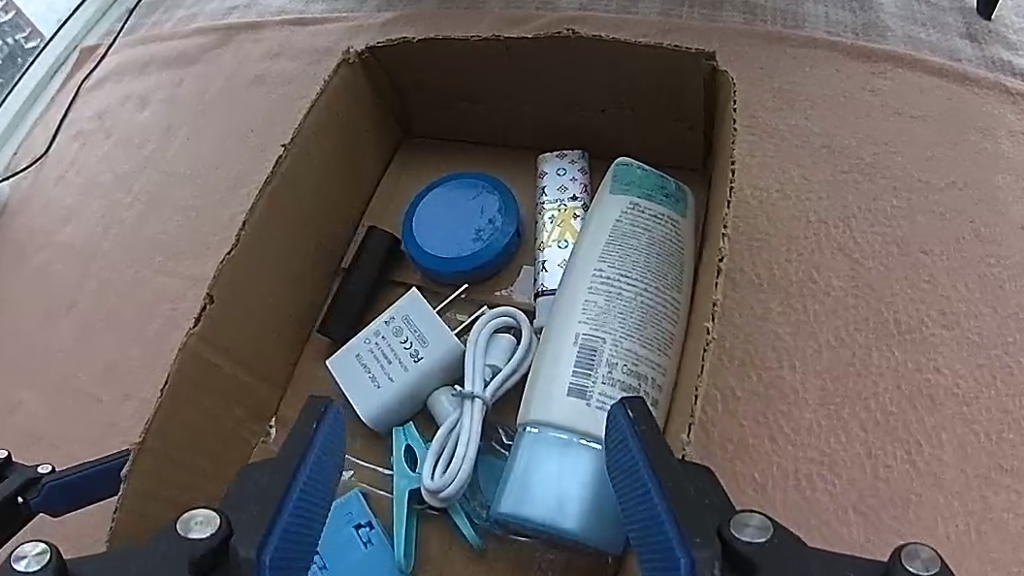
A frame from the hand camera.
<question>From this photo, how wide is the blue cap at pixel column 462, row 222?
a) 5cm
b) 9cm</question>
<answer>a</answer>
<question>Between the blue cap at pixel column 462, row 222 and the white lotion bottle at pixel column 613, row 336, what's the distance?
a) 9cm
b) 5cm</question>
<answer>a</answer>
